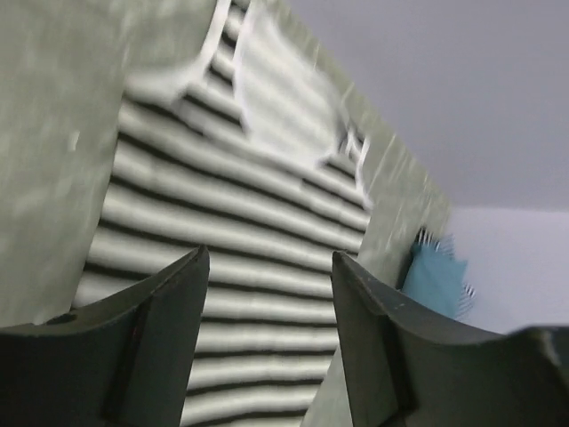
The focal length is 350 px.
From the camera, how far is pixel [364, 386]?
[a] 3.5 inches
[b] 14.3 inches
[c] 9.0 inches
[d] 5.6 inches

a

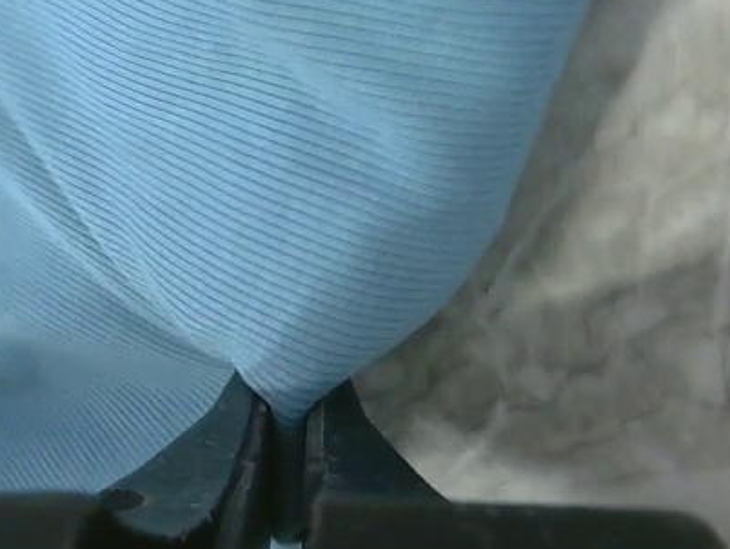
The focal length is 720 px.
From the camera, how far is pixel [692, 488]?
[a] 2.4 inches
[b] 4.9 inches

b

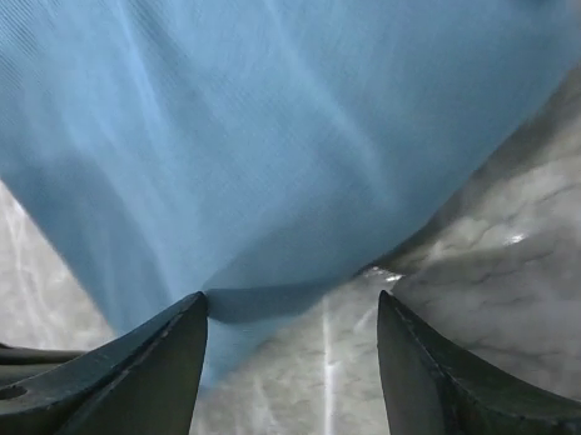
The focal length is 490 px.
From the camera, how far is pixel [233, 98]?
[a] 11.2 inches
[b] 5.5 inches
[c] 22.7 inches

b

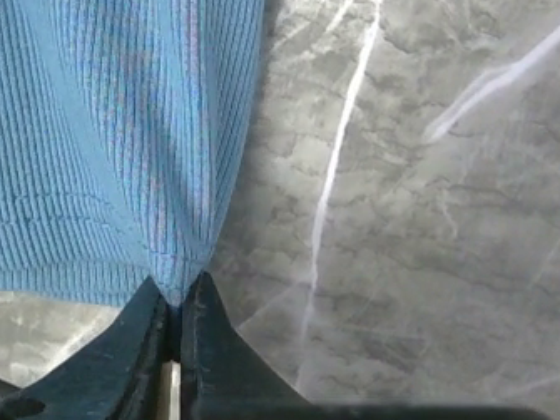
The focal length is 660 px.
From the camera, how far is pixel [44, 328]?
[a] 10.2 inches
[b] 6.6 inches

b

